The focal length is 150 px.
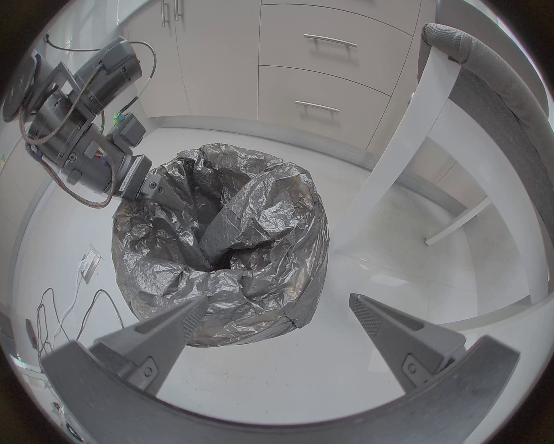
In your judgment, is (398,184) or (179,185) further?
(398,184)

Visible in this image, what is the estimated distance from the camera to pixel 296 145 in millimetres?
662

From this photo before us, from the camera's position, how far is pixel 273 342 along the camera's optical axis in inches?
10.77

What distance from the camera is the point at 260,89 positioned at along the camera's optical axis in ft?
1.441

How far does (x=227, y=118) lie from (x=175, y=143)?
312 mm

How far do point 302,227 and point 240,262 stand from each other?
0.104 m

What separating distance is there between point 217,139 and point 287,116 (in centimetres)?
37.3

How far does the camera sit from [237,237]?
16.2 cm

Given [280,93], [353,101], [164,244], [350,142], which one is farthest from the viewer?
[350,142]

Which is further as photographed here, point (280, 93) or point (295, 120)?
point (295, 120)

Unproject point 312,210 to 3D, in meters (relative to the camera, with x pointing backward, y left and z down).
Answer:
(-0.152, -0.037, -0.012)

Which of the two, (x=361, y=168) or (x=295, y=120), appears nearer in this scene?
(x=295, y=120)

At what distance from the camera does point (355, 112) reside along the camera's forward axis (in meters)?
0.406

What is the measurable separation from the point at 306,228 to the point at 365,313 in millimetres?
88

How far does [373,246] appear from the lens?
41.3cm

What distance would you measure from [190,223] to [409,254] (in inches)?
24.88

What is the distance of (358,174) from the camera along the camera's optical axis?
23.22 inches

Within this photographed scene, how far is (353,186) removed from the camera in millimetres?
544

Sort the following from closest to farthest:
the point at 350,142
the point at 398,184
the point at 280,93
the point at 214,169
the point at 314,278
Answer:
the point at 314,278 < the point at 214,169 < the point at 280,93 < the point at 350,142 < the point at 398,184

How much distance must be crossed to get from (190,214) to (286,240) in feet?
0.512

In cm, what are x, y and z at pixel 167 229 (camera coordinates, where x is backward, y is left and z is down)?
(-16.7, 14.1, 1.0)

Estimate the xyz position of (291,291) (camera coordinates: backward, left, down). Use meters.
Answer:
(-0.107, -0.012, 0.053)

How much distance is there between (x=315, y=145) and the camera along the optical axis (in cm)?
62.7
